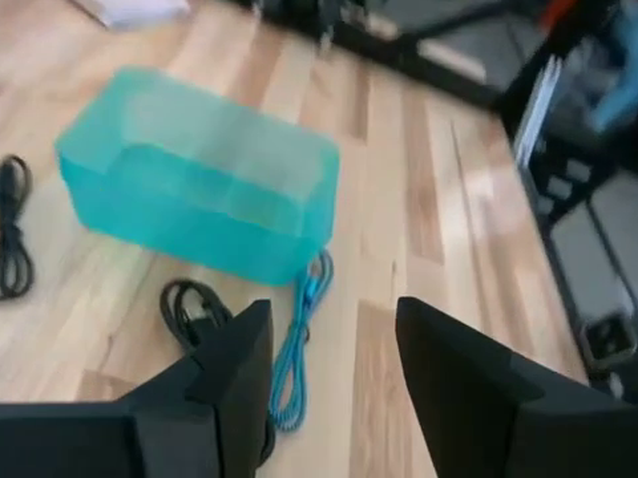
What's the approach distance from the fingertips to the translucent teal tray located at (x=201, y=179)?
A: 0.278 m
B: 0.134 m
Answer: A
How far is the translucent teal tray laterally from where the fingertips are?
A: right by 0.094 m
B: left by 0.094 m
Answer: B
